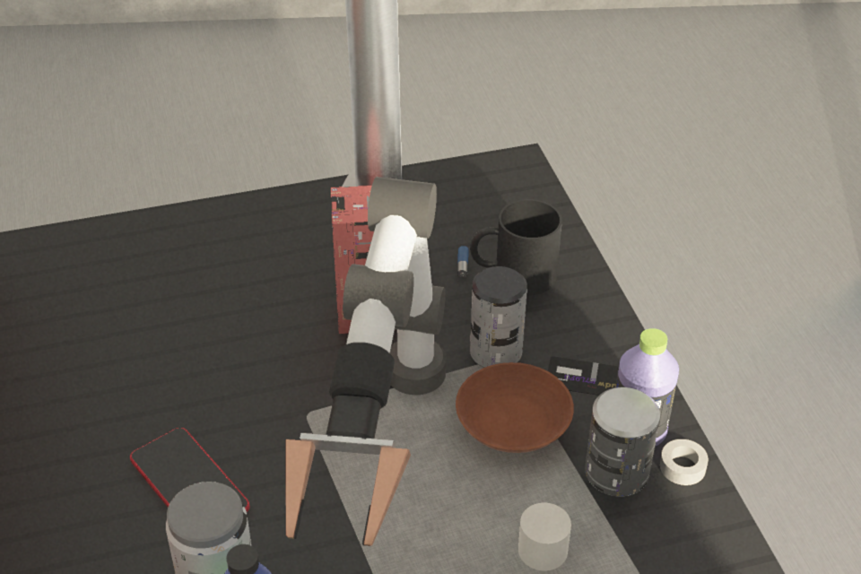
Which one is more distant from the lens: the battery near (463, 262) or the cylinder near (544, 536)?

battery

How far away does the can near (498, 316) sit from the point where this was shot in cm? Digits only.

155

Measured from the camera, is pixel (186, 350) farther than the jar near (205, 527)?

Yep

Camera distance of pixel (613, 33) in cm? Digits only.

375

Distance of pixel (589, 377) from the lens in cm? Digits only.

161

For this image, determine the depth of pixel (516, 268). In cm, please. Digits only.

170

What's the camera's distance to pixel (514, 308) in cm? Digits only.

155

